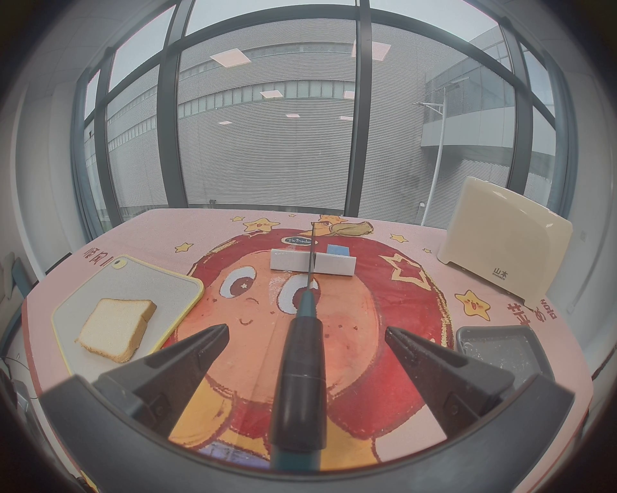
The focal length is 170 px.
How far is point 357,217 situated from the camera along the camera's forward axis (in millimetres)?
1078

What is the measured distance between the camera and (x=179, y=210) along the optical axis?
48.0cm

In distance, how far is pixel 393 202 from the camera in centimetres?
108.2

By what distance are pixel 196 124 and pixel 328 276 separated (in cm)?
156.1

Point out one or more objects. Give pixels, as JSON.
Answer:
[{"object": "toaster", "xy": [504, 238]}, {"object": "knife", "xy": [300, 379]}]

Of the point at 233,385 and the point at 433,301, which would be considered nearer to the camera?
the point at 233,385

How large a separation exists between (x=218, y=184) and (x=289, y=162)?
0.62 metres

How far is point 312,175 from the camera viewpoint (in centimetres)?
111.2

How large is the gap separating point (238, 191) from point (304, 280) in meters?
1.25

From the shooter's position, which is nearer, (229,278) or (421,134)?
(229,278)

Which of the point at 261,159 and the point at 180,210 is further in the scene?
the point at 261,159

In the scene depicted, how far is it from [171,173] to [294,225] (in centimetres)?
144.4

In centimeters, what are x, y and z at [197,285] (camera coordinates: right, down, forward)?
(-14.1, 5.1, 18.9)

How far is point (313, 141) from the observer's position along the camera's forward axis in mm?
999

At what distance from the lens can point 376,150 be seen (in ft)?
3.04

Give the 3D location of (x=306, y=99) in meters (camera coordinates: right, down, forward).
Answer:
(-0.006, -0.956, 0.866)

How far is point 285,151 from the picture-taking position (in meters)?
1.05

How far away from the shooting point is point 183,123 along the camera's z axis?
0.99 metres
